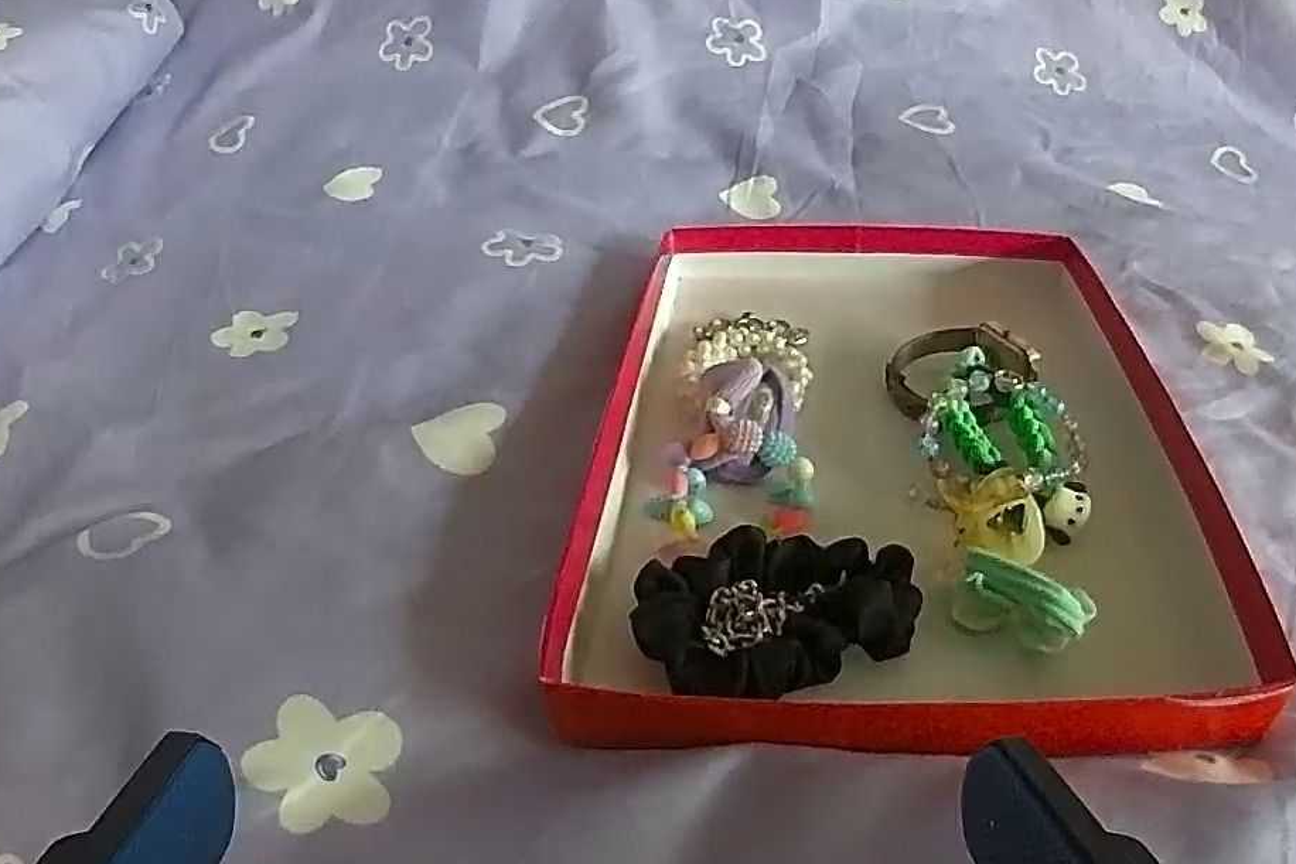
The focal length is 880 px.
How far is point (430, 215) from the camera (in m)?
0.476
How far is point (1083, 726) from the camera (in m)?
0.189
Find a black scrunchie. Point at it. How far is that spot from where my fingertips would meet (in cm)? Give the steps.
Where the fingertips would meet: at (596, 719), depth: about 13.1 cm
Black scrunchie: at (815, 600), depth: about 24.4 cm
Ahead = object depth - fingertip depth = 24.4 - 13.1 = 11.3 cm
Right of the fingertips: about 6.3 cm
Down from the fingertips: about -0.4 cm
Straight-line distance = sqrt(ahead^2 + right^2 + down^2) = sqrt(11.3^2 + 6.3^2 + (-0.4)^2) = 12.9 cm
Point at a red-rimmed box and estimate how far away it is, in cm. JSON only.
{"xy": [1184, 658], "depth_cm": 21.7}
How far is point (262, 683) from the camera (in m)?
0.240
